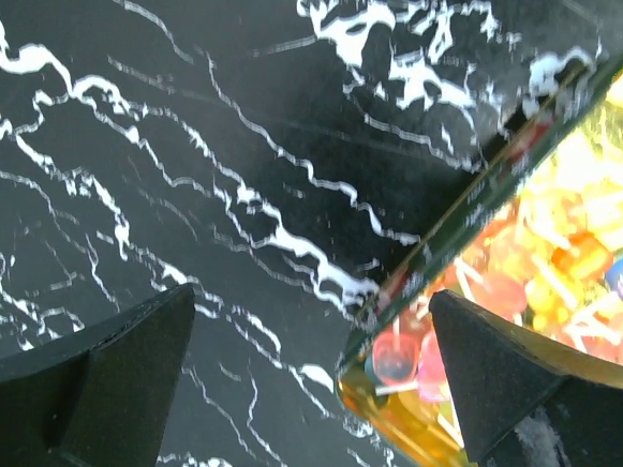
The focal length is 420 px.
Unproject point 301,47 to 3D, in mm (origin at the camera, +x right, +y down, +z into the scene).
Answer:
(-4, -85, 193)

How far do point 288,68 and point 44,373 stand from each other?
166mm

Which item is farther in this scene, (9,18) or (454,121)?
(9,18)

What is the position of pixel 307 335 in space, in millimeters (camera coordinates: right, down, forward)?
(-2, 56, 228)

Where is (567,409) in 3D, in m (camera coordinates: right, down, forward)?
(0.040, 0.028, 0.063)

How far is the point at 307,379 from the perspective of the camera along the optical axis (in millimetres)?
234

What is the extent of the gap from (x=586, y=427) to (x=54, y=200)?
0.27 m

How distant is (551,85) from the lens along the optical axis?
172 millimetres

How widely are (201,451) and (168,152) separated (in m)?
0.19

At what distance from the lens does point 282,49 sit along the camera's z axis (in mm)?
195

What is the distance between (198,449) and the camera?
0.27 meters

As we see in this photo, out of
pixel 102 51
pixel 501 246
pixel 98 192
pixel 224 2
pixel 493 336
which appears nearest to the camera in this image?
pixel 493 336

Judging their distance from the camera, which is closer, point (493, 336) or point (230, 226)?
point (493, 336)

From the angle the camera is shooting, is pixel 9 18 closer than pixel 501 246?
No

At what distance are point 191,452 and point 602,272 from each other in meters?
0.26

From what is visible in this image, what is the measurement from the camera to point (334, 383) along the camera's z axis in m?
0.23

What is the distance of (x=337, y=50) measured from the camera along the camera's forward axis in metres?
0.19

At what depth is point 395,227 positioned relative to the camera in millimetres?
202

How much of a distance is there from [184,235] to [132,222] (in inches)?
1.30

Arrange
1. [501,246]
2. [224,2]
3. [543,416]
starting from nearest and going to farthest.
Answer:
[543,416] → [501,246] → [224,2]

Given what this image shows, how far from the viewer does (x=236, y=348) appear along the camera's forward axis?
0.24 meters

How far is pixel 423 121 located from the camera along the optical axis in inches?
7.39

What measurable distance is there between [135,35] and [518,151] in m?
0.19
